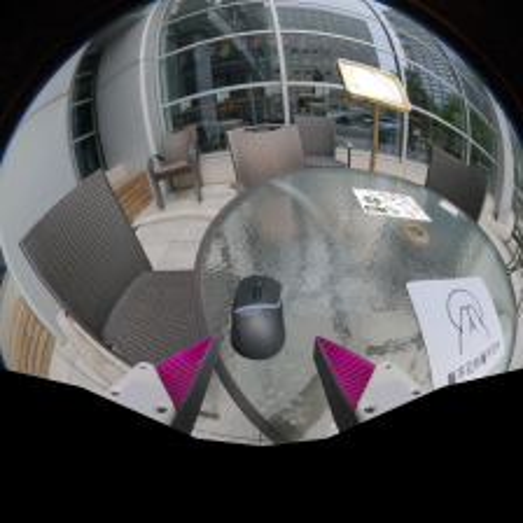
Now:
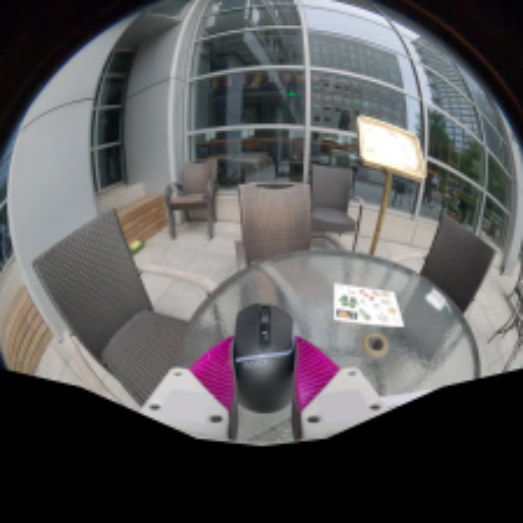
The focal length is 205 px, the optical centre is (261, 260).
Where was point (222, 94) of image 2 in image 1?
[192, 69]
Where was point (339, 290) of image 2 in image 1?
[359, 193]
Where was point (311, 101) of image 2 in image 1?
[284, 59]
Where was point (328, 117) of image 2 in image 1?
[303, 72]
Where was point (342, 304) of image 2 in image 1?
[367, 202]
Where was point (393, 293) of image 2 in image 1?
[409, 197]
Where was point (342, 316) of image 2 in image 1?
[372, 210]
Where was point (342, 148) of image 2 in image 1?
[319, 101]
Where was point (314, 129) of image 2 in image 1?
[290, 83]
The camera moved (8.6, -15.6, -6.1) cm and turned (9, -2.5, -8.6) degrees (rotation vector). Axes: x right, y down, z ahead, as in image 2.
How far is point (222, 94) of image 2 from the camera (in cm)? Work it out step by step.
In image 1: (192, 69)
Lens distortion: too large to triangulate
Depth ≈ 218.3 cm
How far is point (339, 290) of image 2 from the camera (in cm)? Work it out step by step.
In image 1: (359, 193)
Lens distortion: too large to triangulate
Depth ≈ 58.6 cm
